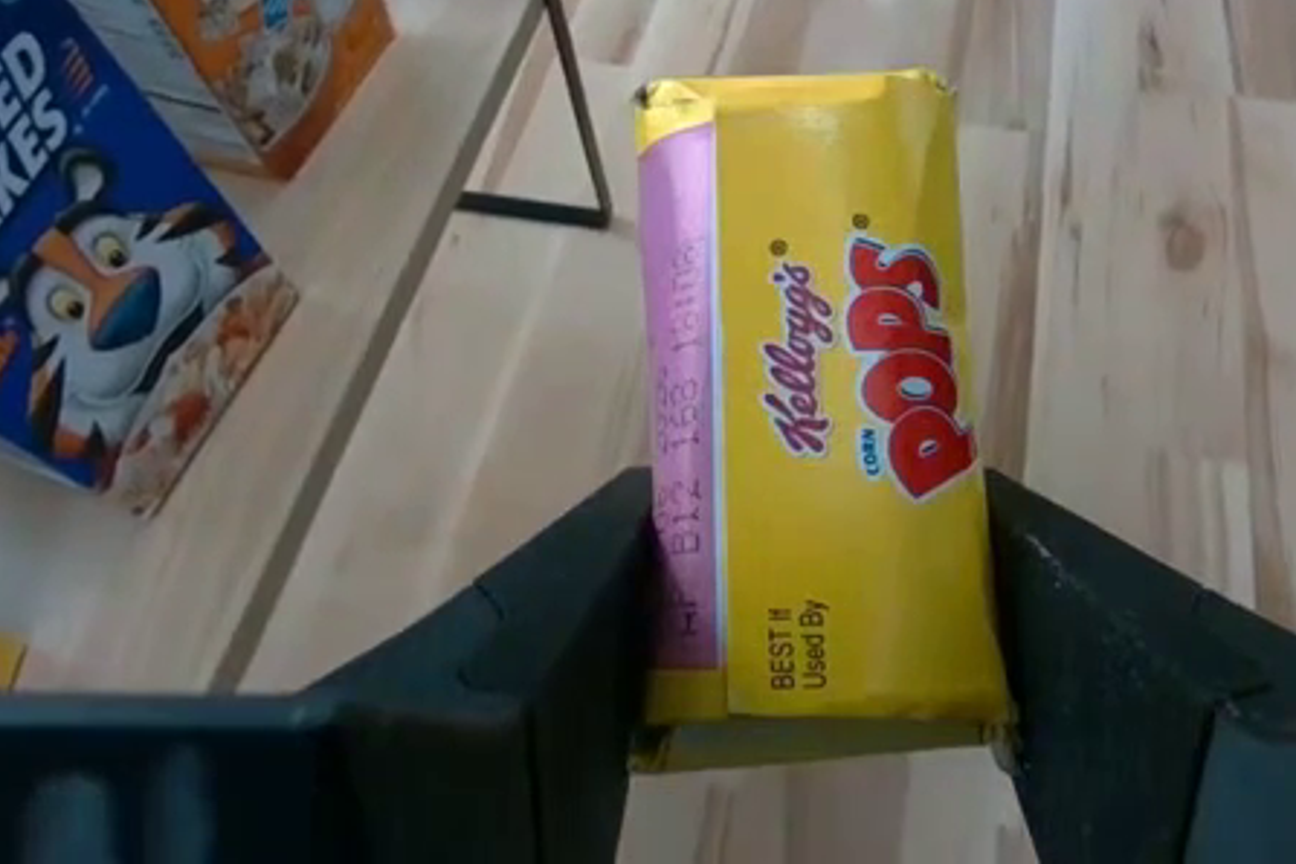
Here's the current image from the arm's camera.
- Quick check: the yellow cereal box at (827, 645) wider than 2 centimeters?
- yes
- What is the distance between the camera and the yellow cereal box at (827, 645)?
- about 8.1 centimeters
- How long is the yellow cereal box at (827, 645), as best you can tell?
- about 6.5 centimeters
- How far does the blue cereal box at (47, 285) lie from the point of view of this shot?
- about 19.0 centimeters
